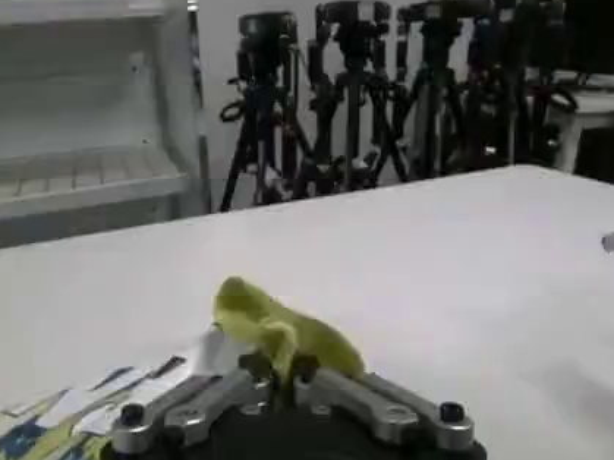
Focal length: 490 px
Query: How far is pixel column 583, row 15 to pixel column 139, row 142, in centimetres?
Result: Roughly 150.6 centimetres in a straight line.
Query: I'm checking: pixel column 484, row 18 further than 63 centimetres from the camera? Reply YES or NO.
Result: YES
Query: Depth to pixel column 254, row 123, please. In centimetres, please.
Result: Looks like 130.2 centimetres.
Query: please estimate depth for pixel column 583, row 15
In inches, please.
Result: Pixel column 583, row 15 sits about 68.1 inches away.
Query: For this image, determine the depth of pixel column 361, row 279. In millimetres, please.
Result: Its depth is about 467 millimetres.
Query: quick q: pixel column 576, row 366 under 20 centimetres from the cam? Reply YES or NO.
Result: NO
